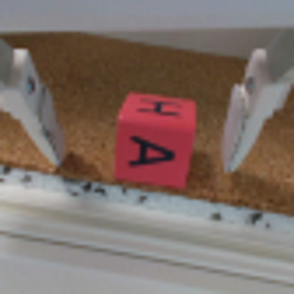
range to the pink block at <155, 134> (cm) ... 16.2
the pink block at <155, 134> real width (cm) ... 3.3
